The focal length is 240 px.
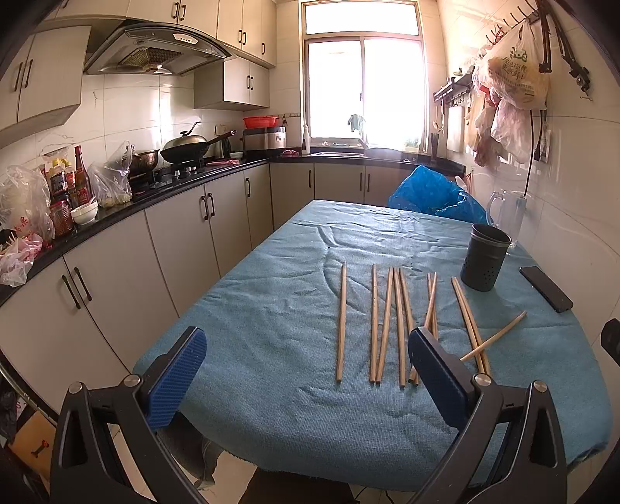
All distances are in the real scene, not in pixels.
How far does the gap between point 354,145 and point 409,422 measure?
2.26 metres

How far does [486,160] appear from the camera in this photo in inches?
35.63

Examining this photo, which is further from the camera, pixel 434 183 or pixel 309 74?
pixel 309 74

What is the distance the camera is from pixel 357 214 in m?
0.66

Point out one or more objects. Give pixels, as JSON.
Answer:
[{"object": "window", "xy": [362, 81]}]

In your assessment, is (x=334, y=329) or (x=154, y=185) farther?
(x=154, y=185)

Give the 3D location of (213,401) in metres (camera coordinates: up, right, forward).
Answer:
(-0.137, -0.091, 0.188)

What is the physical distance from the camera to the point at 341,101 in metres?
1.88

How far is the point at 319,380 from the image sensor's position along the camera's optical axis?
0.709ft

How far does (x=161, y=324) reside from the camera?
91.3 centimetres

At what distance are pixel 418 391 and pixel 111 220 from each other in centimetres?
93.7

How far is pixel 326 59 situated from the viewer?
1.69m

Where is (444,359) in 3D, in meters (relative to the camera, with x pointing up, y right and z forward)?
(-0.039, 0.053, 0.076)

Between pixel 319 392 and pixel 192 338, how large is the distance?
155 millimetres

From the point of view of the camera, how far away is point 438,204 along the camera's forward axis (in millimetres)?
898

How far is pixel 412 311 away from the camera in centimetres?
31.1

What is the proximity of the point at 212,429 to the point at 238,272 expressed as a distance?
0.871 feet

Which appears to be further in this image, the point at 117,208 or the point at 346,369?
the point at 117,208
